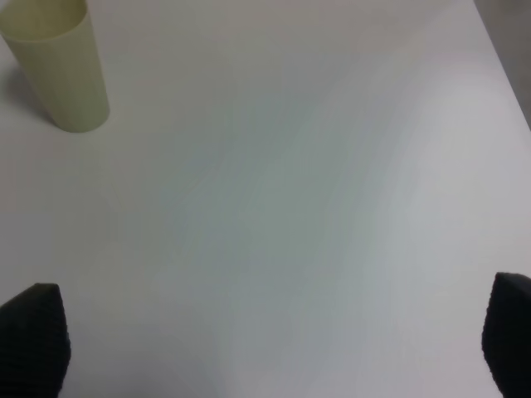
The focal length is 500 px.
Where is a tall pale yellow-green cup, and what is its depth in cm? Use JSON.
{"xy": [69, 99], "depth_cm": 43.1}
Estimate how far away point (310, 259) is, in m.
0.412
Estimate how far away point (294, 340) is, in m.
0.369
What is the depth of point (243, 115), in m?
0.509
